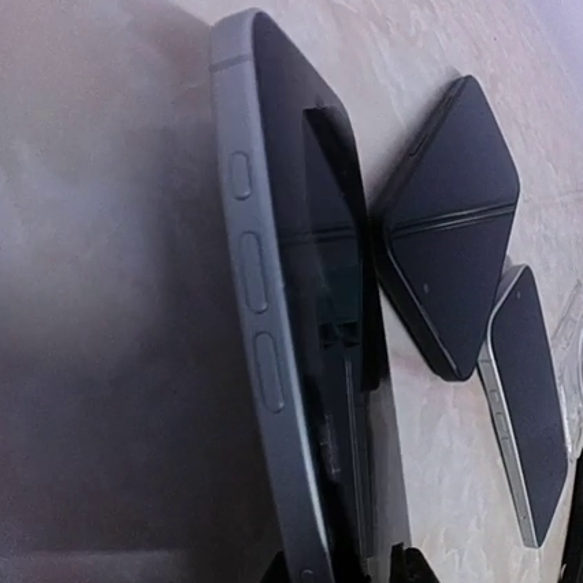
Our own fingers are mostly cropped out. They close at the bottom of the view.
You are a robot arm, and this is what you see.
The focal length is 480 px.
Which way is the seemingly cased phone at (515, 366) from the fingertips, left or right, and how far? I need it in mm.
76 millimeters to the right
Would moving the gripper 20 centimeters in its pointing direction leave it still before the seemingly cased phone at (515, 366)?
No
